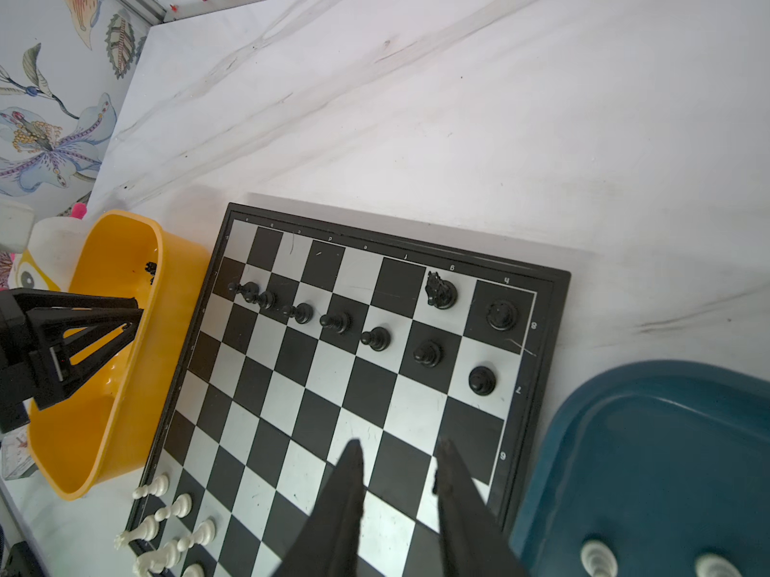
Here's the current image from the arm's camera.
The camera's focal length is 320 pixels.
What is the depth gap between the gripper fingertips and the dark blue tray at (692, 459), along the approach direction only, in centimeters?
Approximately 4 cm.
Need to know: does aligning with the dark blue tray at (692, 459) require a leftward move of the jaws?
Nope.
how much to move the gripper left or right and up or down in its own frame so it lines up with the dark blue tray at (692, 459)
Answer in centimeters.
15 cm right, 6 cm down.
